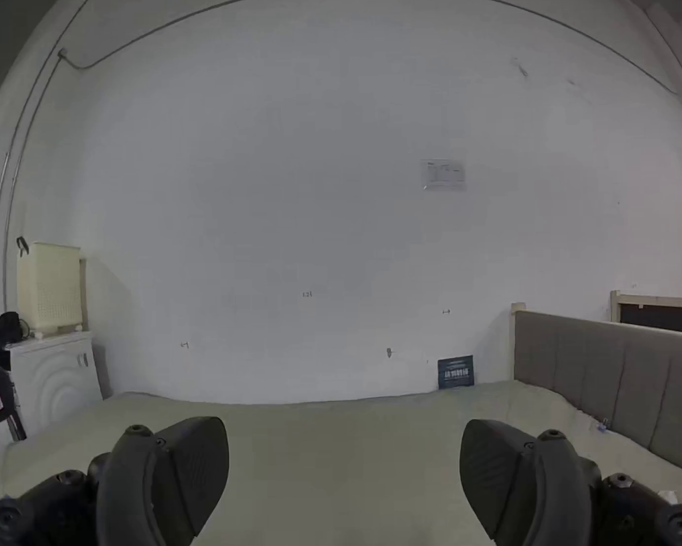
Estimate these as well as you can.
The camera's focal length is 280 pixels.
From the lens, pixel 332,93 is about 1.258 metres away.
Pixel 178,347 has a depth from the camera of 1.197 metres.
In camera coordinates, pixel 355,530 has a depth of 0.377 metres.
Relative to the camera, pixel 163,462 sits at a depth of 0.055 metres.
The segment joining pixel 355,530 and pixel 163,462 has a length of 0.546 metres.
In camera coordinates, pixel 131,413 has a depth of 0.883 metres.
The straight-line distance between pixel 255,292 and pixel 131,413 is 0.804 metres.
The range offset of pixel 255,292 beyond pixel 460,515 is 0.835 metres.
